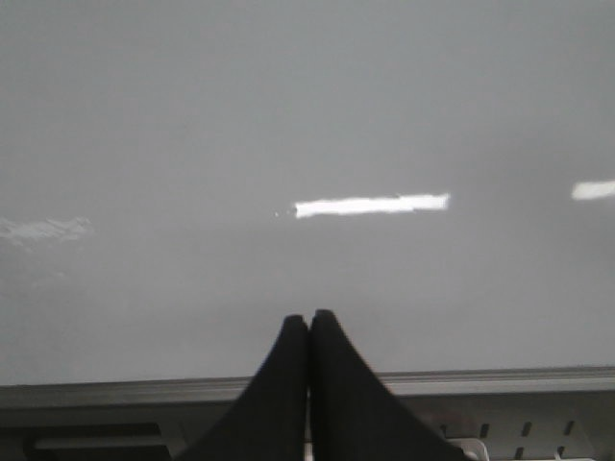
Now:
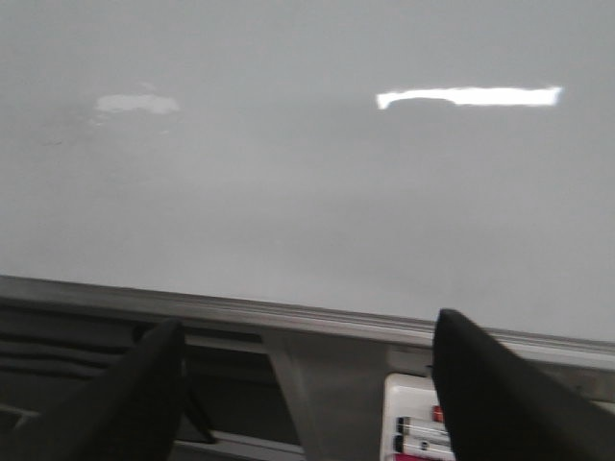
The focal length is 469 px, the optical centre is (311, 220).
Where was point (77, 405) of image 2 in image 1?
on the gripper
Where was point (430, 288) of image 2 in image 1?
hidden
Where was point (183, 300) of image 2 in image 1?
[76, 389]
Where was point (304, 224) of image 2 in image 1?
[189, 302]
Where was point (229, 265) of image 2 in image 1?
[122, 349]
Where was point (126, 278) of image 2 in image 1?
[19, 375]
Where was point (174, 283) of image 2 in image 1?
[68, 374]
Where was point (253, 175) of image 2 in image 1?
[142, 263]
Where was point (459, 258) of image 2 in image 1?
hidden
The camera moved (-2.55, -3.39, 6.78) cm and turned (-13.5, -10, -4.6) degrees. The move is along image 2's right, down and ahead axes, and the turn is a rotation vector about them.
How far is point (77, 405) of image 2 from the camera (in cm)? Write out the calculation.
Match in image 1: it moves with the camera, so can't triangulate
Depth ≈ 7.5 cm
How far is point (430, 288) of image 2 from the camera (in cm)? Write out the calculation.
Match in image 1: hidden, so can't triangulate
Depth ≈ 31.3 cm
